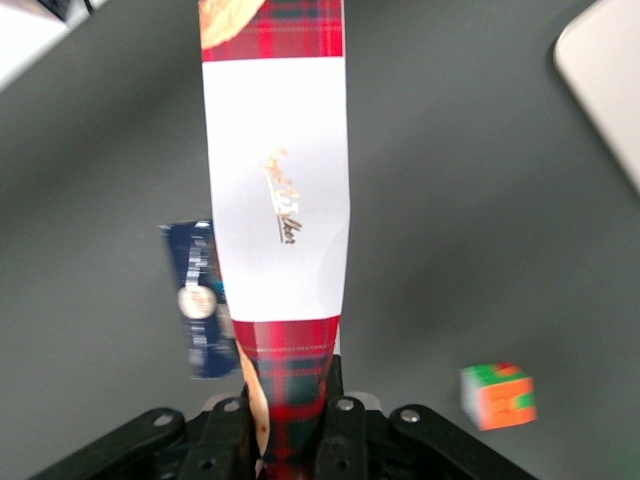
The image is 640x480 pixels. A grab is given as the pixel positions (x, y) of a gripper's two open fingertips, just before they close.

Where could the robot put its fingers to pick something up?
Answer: [[472, 418], [518, 367]]

